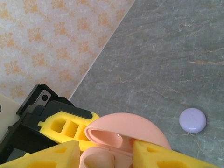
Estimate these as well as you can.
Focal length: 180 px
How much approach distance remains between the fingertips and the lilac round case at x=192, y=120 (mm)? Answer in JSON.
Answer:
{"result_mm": 211}
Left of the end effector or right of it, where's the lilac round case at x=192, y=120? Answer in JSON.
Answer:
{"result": "right"}
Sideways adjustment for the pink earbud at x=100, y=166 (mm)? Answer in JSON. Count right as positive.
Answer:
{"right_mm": -3}
